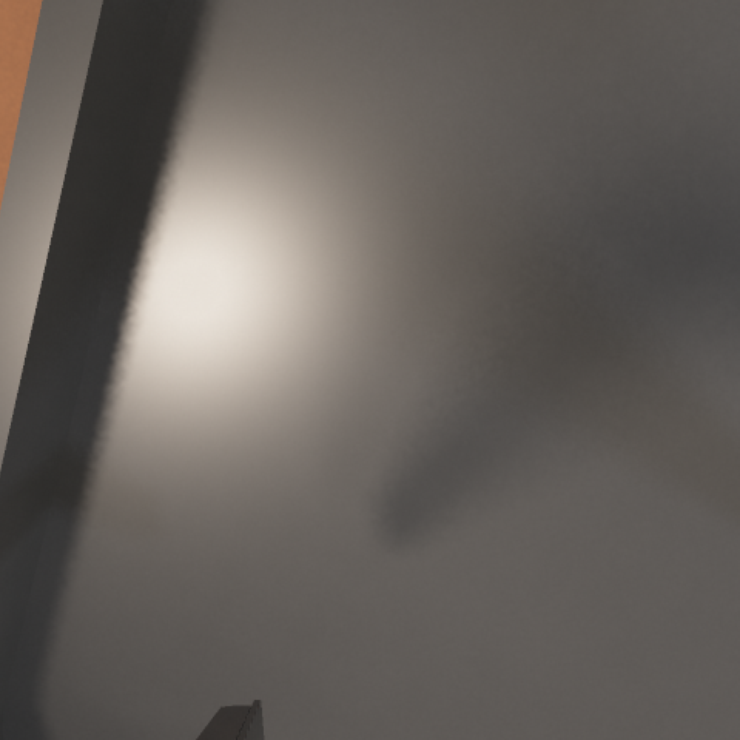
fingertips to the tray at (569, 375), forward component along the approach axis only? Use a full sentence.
Moving straight along its axis, the tool tip reaches the level of the tray after 3.2 centimeters.
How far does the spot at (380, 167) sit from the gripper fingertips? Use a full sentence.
The spot at (380, 167) sits 7.7 centimeters from the gripper's fingertips.
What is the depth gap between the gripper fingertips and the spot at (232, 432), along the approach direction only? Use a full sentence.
Along the tool axis, the spot at (232, 432) sits beyond the tool tip by 3.4 centimeters.
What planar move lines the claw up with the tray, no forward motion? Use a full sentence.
The sideways and vertical offset from the gripper's axis to the tray is 0.5 centimeters to the left and 3.5 centimeters up.
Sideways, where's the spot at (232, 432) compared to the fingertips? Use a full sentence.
Centering the tool tip on the spot at (232, 432) calls for a sideways translation of 5.3 centimeters to the left.
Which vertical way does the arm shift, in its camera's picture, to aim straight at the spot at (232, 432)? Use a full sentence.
Aiming the end effector at the spot at (232, 432) requires, in the camera image, a move up.
